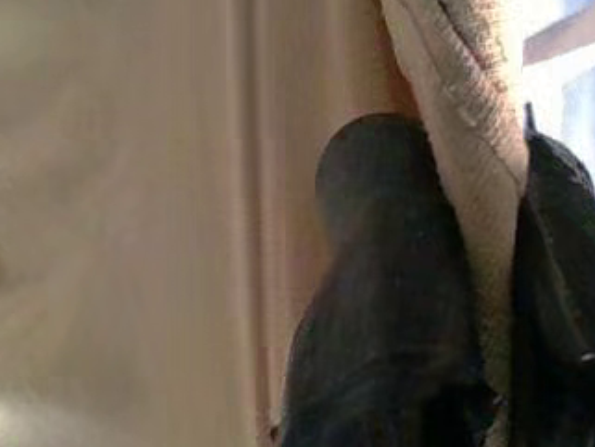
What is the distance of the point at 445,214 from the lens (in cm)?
6.6

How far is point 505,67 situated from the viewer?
0.210 ft

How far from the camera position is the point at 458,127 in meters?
0.07

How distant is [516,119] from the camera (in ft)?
0.21

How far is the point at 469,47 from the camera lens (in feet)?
0.21
